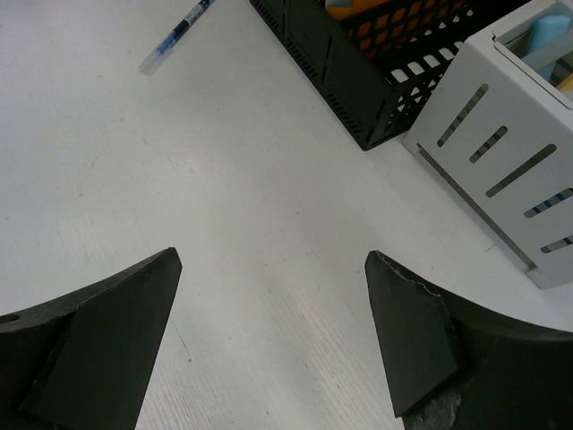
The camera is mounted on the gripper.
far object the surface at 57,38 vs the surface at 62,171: surface at 57,38
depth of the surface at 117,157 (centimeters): 34.4
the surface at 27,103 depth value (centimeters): 36.3
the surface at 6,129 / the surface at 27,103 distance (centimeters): 3.5
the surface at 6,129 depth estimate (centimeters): 35.0
